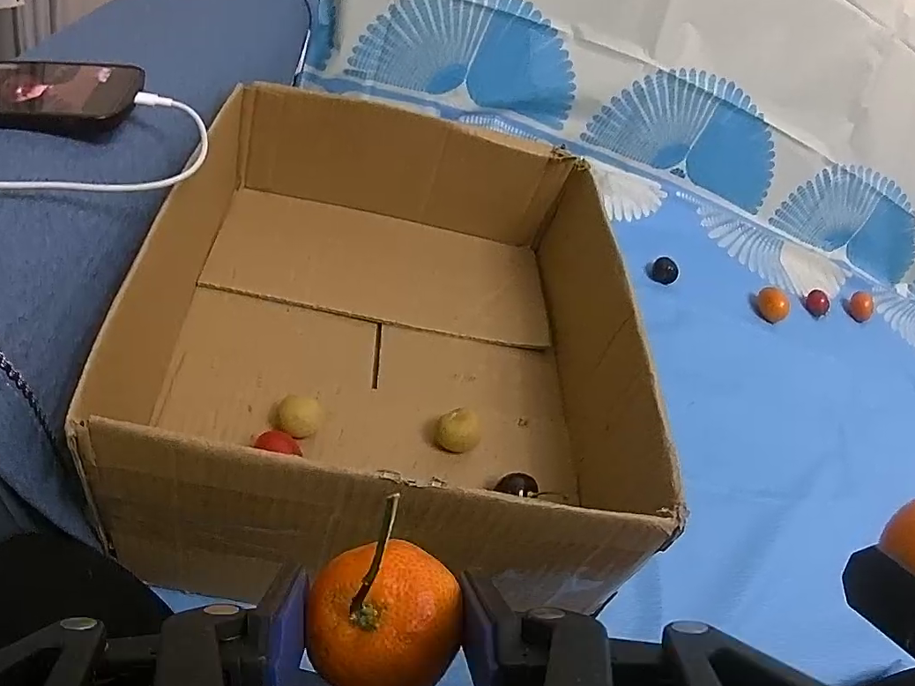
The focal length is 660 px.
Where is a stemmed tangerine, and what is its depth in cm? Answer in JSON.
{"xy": [385, 622], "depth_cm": 12.5}
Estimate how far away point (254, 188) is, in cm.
52.7
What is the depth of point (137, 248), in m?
0.346
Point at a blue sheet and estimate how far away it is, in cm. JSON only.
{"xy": [802, 436], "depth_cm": 53.3}
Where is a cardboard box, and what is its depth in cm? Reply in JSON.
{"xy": [379, 330], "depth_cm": 46.6}
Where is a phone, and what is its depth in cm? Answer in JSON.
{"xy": [22, 98], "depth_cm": 31.2}
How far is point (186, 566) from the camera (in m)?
0.326
